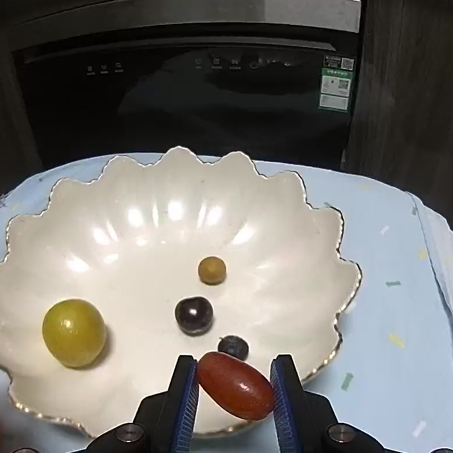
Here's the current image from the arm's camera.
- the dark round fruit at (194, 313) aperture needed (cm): 2.7
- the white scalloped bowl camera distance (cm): 33.0
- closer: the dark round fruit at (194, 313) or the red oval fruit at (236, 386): red oval fruit
